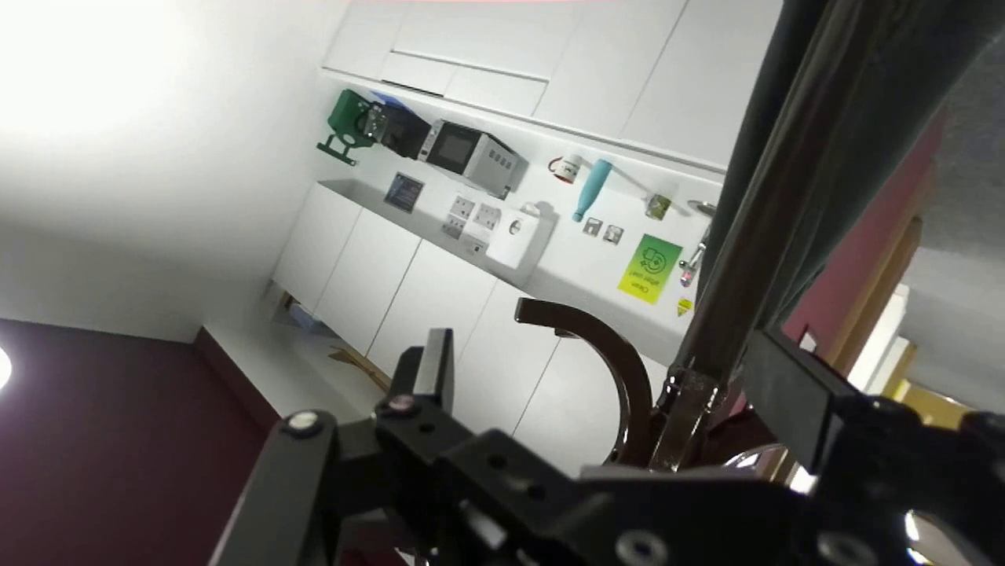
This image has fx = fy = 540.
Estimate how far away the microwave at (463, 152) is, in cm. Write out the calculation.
Actual span ≈ 54.0 cm
Opposite edges: (428, 135), (517, 178)
Apparent span = sqrt((517 - 428)^2 + (178 - 135)^2) = 99 px
Distance from the camera = focal length * actual span / apparent span = 540 * 54.0 / 99 = 294.5 cm
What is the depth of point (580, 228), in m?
2.71
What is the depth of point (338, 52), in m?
3.31
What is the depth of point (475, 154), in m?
2.72
